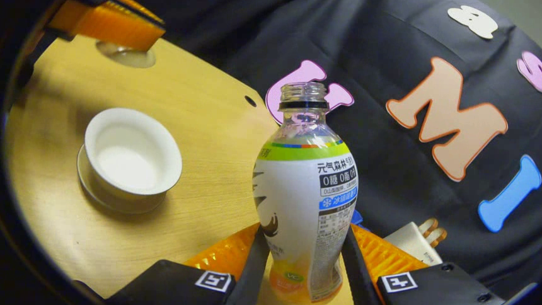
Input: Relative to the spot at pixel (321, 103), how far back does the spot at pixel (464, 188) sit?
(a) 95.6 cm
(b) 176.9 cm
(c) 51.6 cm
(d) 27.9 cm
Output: (d) 27.9 cm
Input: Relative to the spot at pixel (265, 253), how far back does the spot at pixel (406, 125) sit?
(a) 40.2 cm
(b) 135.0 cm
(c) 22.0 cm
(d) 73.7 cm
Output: (a) 40.2 cm
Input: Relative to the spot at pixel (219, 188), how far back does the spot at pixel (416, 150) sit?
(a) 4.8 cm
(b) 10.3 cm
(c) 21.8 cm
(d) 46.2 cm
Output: (c) 21.8 cm
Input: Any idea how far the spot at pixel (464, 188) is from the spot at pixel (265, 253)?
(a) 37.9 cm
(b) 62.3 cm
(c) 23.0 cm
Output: (b) 62.3 cm
